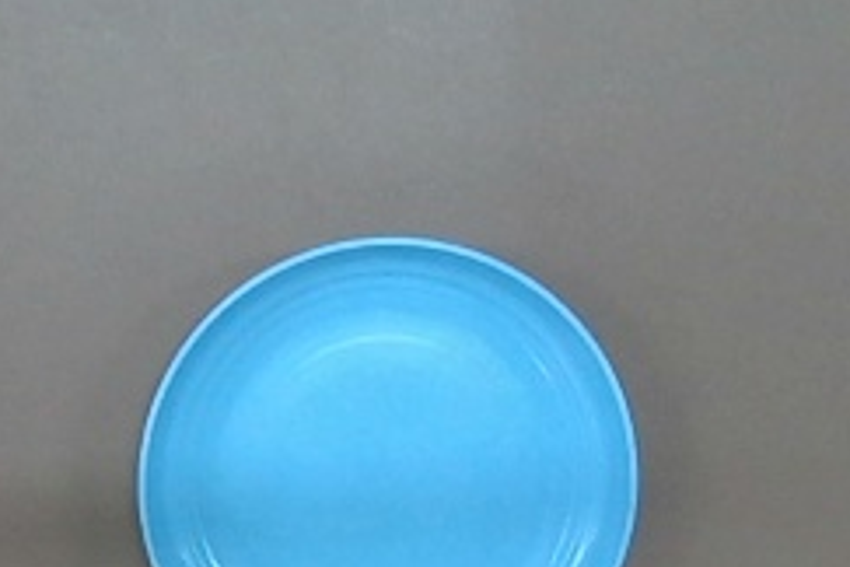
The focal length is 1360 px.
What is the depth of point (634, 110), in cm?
53.3
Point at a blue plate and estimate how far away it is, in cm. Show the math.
Pixel: (390, 435)
Edges: (141, 483), (634, 483)
Size in pixels = 634 - 141 = 493 px
Actual size ≈ 19.5 cm
Distance from the camera = focal length · actual size / size in pixels = 1360 · 19.5 / 493 = 53.8 cm
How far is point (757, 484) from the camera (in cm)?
56.5
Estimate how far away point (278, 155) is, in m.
0.53
